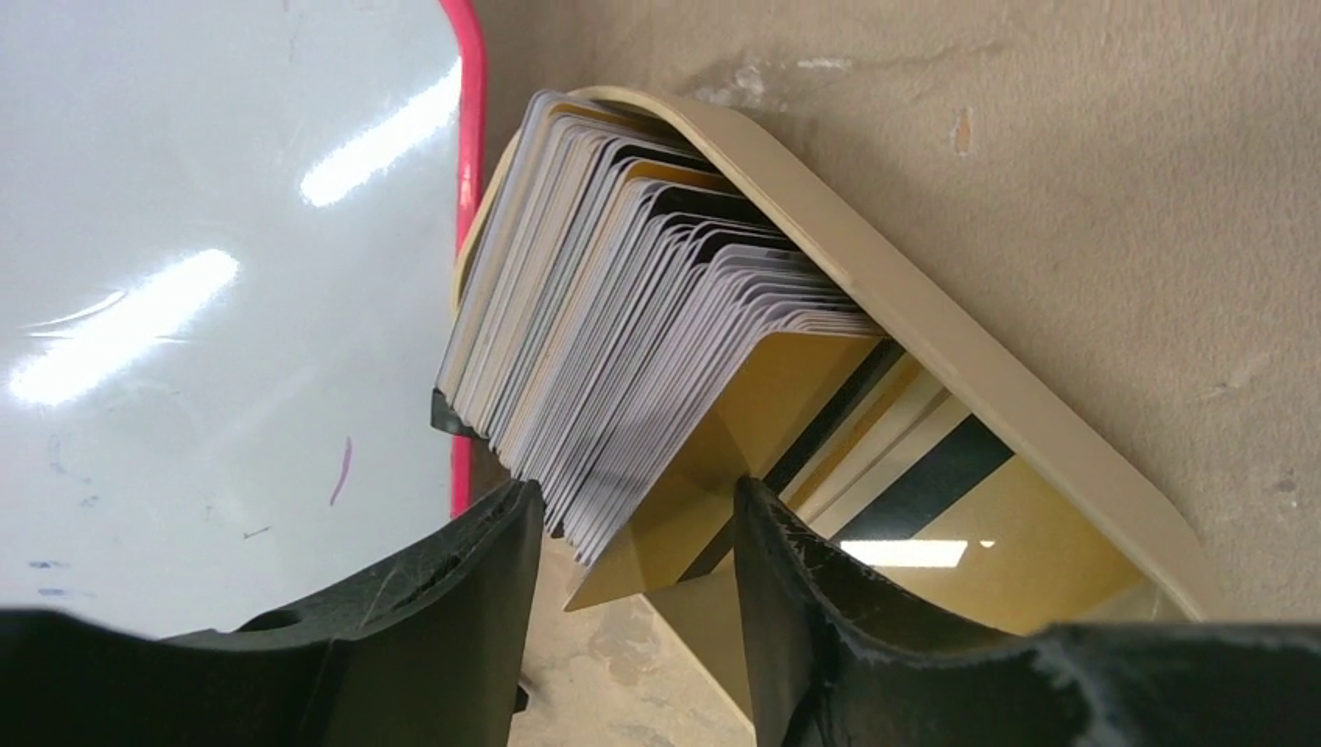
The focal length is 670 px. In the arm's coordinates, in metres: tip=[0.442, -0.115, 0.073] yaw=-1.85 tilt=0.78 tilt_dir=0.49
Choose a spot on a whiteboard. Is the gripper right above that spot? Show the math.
Whiteboard: at (231, 131)
Going straight down, the gripper lands at: (635, 493)
Gap right in the image ≈ -0.106 m
Gap up in the image ≈ 0.077 m
Image right, in the arm's axes = (cos(yaw), sin(yaw)) = (cos(-1.85), sin(-1.85)) = (-0.276, -0.961)
Image up, in the arm's axes = (-sin(yaw), cos(yaw)) = (0.961, -0.276)
Move = gap right · image right + gap up · image up = -0.106 · (-0.276, -0.961) + 0.077 · (0.961, -0.276) = (0.103, 0.081) m
Target = tip + move = (0.442, -0.115) + (0.103, 0.081) = (0.545, -0.034) m
Length of the move = √(0.103² + 0.081²) = 0.131 m
Lined up (within 0.02 m)? 0.131 ≥ 0.02, so no
